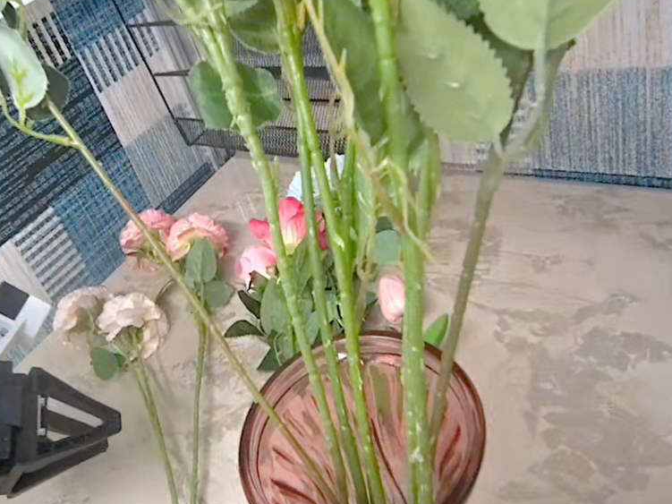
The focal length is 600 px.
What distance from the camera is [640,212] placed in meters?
0.62

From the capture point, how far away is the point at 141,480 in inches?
21.14

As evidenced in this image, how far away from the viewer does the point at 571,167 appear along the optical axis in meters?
0.71

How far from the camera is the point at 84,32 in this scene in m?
0.80

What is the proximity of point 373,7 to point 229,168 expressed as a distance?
0.79 metres

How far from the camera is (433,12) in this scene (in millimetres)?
176

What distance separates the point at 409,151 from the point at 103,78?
0.75 metres

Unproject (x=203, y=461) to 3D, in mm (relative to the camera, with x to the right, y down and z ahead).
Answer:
(-122, 173, 536)

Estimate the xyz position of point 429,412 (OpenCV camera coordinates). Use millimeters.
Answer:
(34, 58, 251)

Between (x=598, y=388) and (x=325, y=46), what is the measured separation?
0.42 metres

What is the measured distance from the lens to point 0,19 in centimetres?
25.9

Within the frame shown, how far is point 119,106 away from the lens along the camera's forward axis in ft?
2.82

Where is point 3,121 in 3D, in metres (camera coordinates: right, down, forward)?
(-0.437, -0.160, 0.724)

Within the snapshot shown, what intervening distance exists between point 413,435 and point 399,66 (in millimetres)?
133

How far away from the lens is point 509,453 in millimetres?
475

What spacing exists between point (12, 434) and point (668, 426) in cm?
44.3

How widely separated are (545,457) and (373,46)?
36.4 cm

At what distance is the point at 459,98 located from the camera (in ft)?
0.63
